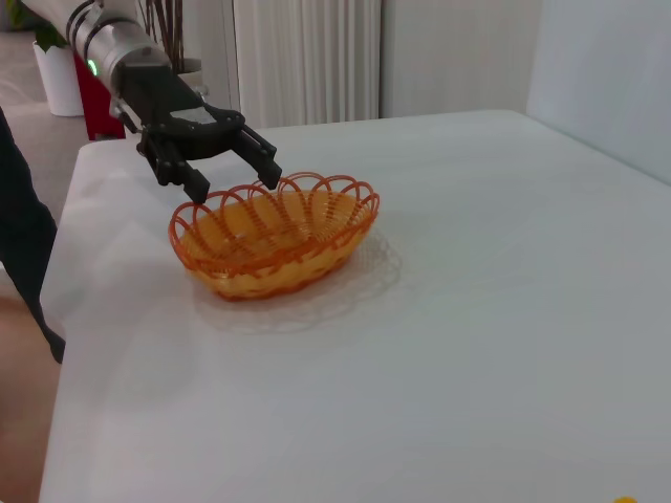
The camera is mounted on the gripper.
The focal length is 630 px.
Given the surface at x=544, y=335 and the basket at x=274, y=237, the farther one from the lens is the basket at x=274, y=237.
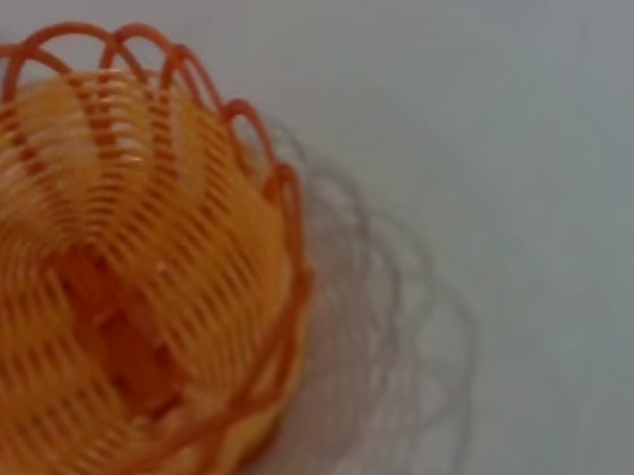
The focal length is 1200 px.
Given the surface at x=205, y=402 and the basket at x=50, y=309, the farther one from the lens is the basket at x=50, y=309.
